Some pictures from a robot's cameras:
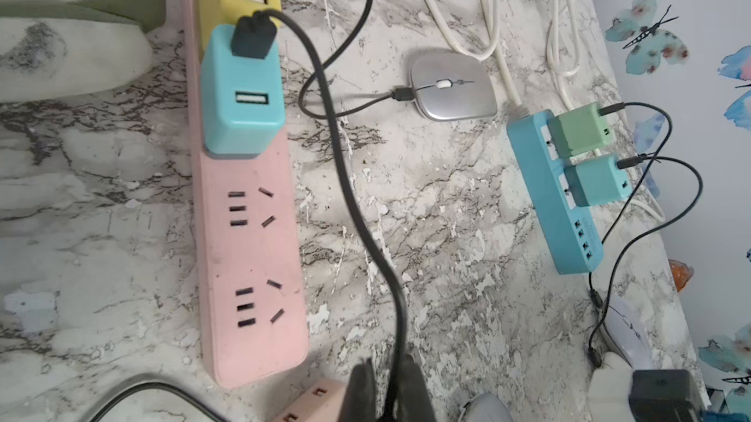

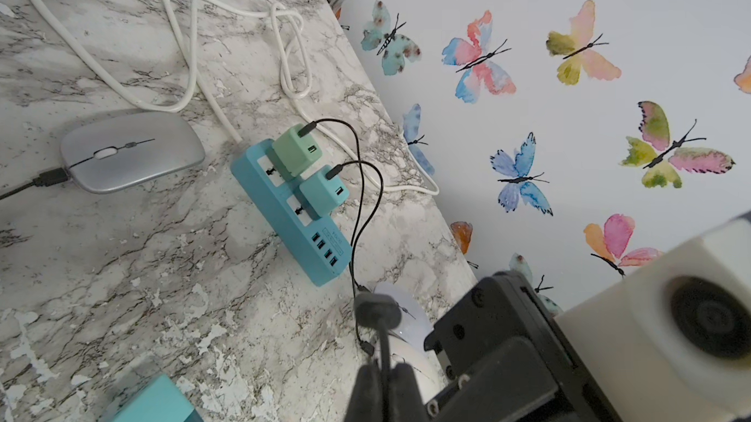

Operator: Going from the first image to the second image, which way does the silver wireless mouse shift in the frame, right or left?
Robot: Left.
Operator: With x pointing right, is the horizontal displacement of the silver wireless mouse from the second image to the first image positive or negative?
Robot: Positive.
